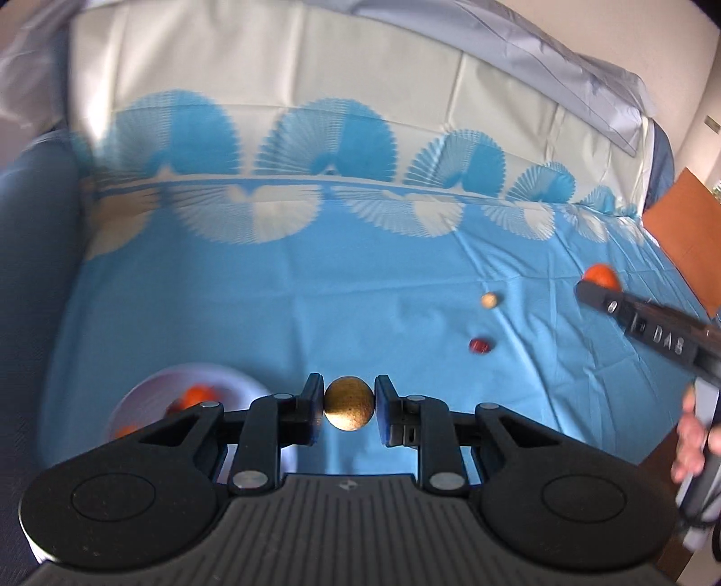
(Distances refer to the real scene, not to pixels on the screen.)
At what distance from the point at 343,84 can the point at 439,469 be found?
584mm

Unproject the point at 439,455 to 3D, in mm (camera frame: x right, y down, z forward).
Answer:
(21, 36, 70)

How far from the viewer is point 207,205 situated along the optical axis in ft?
1.684

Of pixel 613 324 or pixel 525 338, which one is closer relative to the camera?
pixel 525 338

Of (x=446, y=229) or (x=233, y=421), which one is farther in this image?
(x=446, y=229)

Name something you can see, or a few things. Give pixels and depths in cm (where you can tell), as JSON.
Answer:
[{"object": "orange", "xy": [602, 275], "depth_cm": 20.4}, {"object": "white plate", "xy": [148, 397], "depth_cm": 29.2}, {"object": "orange-brown board", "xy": [680, 226]}, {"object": "small beige fruit", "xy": [490, 299], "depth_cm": 48.9}, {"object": "round golden-brown fruit", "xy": [349, 404], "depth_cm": 12.9}, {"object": "small dark red fruit", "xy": [481, 345], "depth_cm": 42.8}]

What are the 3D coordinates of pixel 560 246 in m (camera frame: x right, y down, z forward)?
(0.481, -0.126, 0.655)

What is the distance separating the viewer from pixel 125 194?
45.6 cm

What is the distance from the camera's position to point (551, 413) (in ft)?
1.254

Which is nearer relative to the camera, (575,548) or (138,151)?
(575,548)

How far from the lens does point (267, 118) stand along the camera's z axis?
1.597 feet

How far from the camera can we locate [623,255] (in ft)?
2.365

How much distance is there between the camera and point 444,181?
667mm

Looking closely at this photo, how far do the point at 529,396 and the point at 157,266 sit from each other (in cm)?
55.0

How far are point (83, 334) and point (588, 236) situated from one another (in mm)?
1073

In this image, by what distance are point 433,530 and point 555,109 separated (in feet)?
2.926

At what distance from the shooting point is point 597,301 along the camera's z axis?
6.98 inches

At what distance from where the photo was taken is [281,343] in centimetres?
39.3
